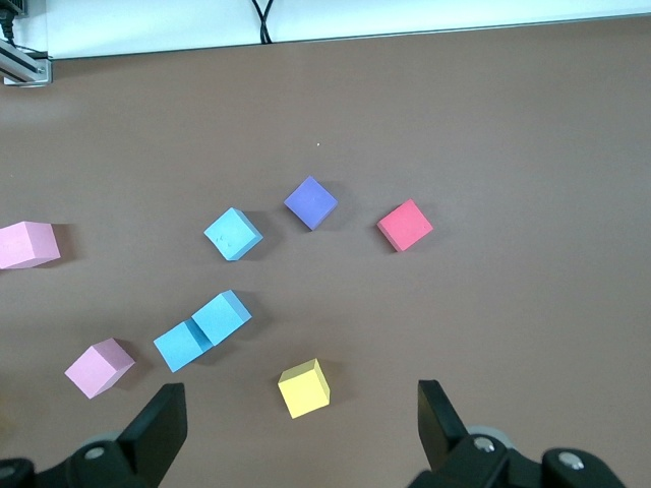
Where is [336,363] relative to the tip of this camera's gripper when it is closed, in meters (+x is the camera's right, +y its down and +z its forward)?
(0.024, 0.139, 0.499)

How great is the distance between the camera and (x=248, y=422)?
668 millimetres

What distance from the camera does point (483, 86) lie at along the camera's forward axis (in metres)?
0.655

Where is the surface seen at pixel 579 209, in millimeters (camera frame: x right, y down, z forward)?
(415, -59, 645)

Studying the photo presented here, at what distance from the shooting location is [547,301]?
64.5 cm

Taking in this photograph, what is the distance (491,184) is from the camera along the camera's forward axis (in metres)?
0.653

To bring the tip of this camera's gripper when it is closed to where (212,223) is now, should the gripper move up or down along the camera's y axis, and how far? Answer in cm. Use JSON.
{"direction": "up", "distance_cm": 9.8}

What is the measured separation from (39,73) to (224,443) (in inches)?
28.16

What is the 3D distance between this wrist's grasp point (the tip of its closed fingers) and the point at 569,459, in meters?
0.098

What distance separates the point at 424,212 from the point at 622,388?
1.416ft

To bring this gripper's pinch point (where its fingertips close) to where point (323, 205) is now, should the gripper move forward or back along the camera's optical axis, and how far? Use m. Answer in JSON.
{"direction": "forward", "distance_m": 0.446}

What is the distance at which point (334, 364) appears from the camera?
0.662 metres

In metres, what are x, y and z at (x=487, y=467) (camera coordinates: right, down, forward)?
(0.039, 0.054, 0.095)

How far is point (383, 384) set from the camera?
65.7 cm

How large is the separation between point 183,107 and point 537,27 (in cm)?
61.4

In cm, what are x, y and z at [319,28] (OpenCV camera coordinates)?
(-1.4, -37.1, 66.9)

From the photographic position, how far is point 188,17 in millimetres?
679

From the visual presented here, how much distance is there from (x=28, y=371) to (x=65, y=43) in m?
0.583

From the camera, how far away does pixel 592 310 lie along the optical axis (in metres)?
0.642

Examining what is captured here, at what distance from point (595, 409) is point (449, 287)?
31.1 cm

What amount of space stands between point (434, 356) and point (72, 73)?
2.616 feet

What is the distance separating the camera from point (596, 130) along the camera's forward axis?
2.117ft
